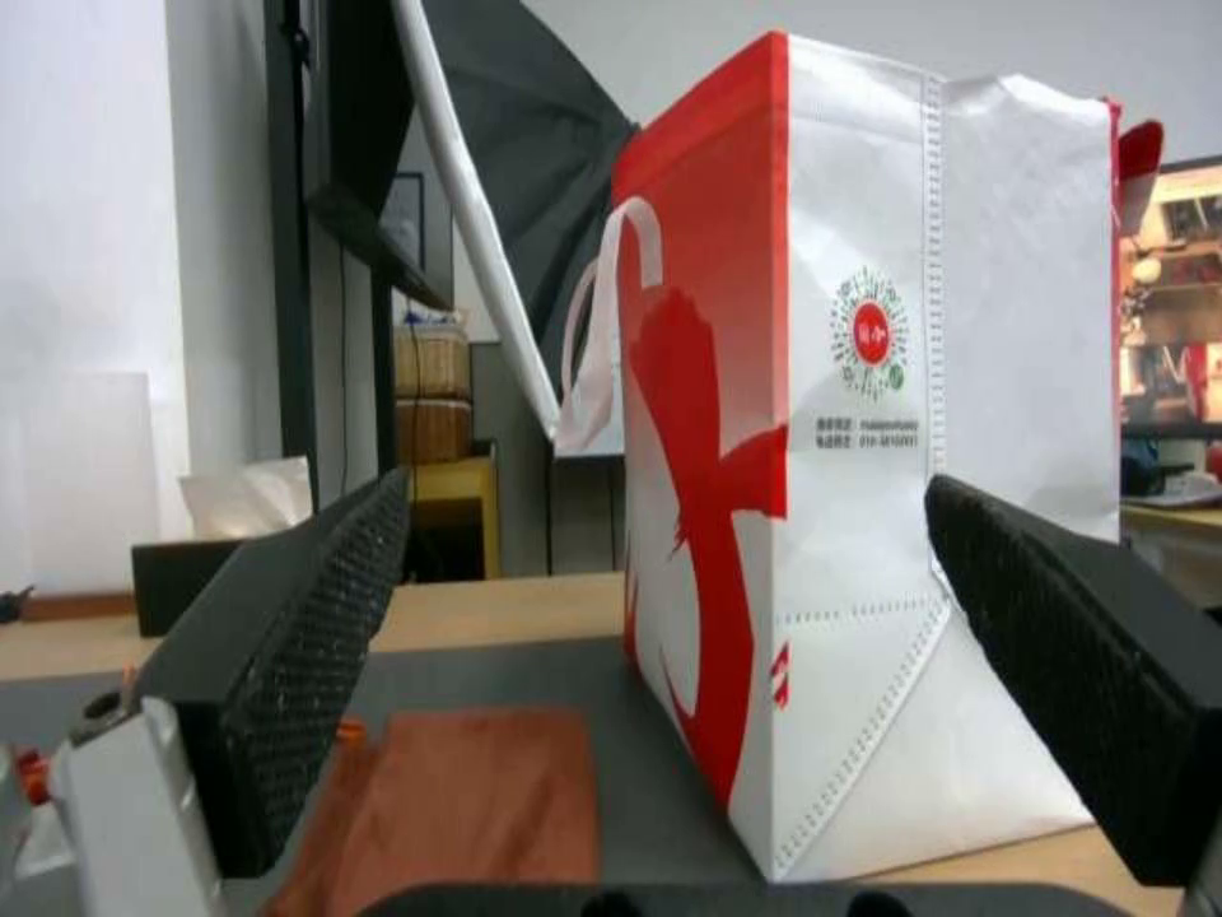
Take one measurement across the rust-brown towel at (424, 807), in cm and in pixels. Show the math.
True size ≈ 15.4 cm
Endpoints: (309, 824), (593, 784)
Size in pixels = √((593 − 309)² + (824 − 784)²) = 287 px
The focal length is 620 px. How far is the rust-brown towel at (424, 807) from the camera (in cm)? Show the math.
Distance = focal length × true size / size in pixels = 620 × 15.4 / 287 = 33.3 cm
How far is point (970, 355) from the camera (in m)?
0.291
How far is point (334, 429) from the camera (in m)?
1.113
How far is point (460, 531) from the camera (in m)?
2.560
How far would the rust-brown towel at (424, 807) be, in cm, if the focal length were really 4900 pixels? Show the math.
Distance = focal length × true size / size in pixels = 4900 × 15.4 / 287 = 262.9 cm
